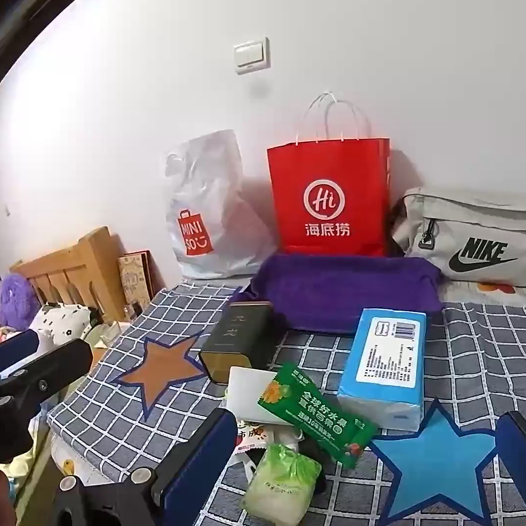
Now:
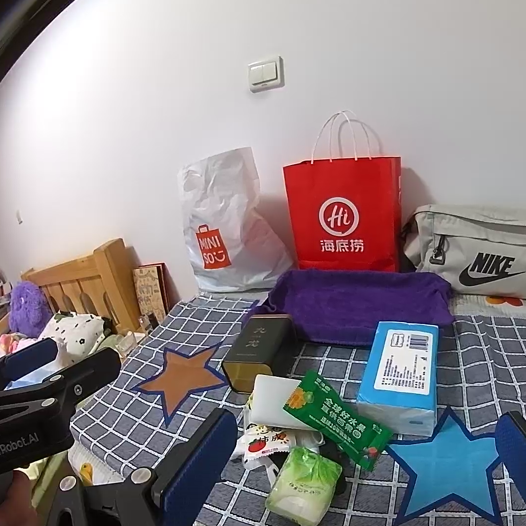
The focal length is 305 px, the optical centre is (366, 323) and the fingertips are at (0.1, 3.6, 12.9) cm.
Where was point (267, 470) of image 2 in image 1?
[245, 467]
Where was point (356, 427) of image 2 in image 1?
[337, 422]
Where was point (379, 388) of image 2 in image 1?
[361, 380]
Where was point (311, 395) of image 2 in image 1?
[288, 389]
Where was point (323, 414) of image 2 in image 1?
[300, 408]
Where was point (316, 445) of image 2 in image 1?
[295, 441]
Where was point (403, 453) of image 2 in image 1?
[387, 449]
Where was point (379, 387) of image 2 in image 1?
[362, 379]
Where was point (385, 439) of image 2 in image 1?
[369, 434]
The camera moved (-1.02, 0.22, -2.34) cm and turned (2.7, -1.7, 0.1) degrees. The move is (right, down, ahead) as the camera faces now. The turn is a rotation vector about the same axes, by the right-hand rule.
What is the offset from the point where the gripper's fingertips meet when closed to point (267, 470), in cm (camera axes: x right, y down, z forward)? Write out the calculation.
In image 1: (245, 467)
Lens distortion: too large to triangulate
Depth ≈ 30.0 cm
Right of the camera ≈ -11.1 cm
Down from the camera ≈ 16.4 cm
Offset = (right, down, depth) - fingertips = (-11.1, 16.4, 30.0) - (0.1, 3.6, 12.9) = (-11.2, 12.8, 17.1) cm
Would closing now pinch that exact spot? no
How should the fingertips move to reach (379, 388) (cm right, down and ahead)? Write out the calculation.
In image 1: (361, 380)
Lens distortion: small
Corrected for the turn = (361, 380) rotated by (-2.7, 1.7, -0.1) degrees = (370, 395)
Shift in x = 370 - 379 = -9 px, too small to triangulate
Depth ≈ 34.4 cm
Right of the camera = (x - centre x) × depth / focal length = (379 - 366) × 34.4 / 305 = 1.5 cm
Down from the camera = (y - centre y) × depth / focal length = (388 - 323) × 34.4 / 305 = 7.3 cm
Offset = (right, down, depth) - fingertips = (1.5, 7.3, 34.4) - (0.1, 3.6, 12.9) = (1.4, 3.7, 21.5) cm
Would closing now pinch that exact spot? no
